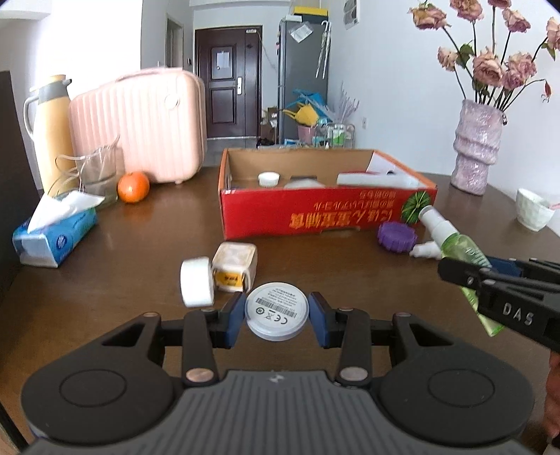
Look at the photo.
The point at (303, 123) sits 258.3 cm from the camera.
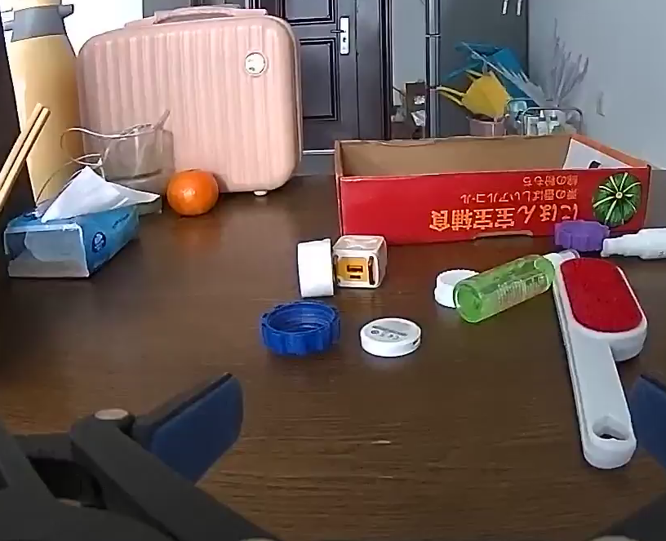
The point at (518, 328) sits 41.7 cm from the camera.
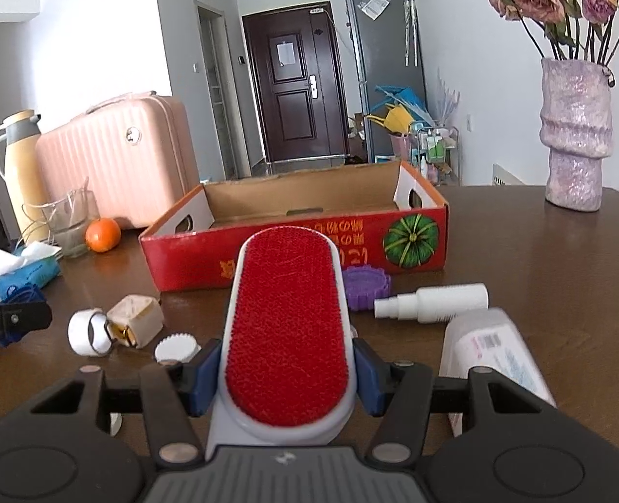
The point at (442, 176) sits 196.7 cm from the camera.
